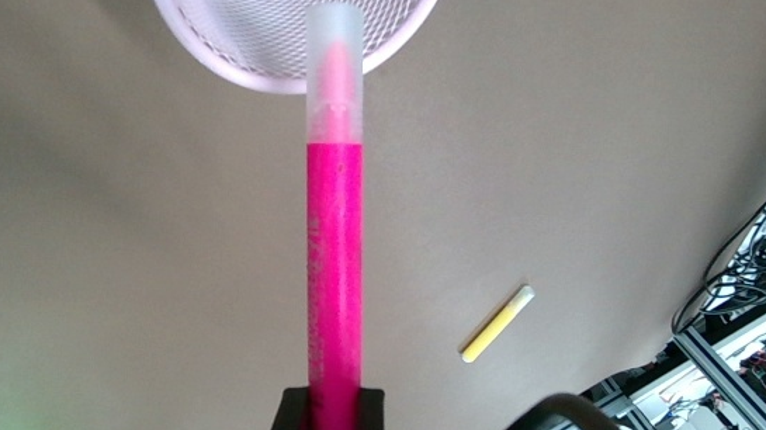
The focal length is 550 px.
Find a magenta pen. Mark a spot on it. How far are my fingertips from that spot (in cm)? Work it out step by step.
Where the fingertips would meet: pixel (335, 422), depth ≈ 16.4 cm
Magenta pen: pixel (332, 24), depth ≈ 13.7 cm
Forward = object depth - fingertip depth = 13.7 - 16.4 = -2.7 cm
Right of the fingertips ≈ 0.1 cm
Down from the fingertips ≈ -11.0 cm
Distance = sqrt(forward^2 + right^2 + down^2) = sqrt((-2.7)^2 + 0.1^2 + (-11.0)^2) = 11.3 cm
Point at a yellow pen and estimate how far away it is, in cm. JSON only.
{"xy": [482, 340], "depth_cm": 66.0}
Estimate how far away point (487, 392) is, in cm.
86.1
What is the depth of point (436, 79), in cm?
33.4
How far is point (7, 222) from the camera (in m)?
0.27
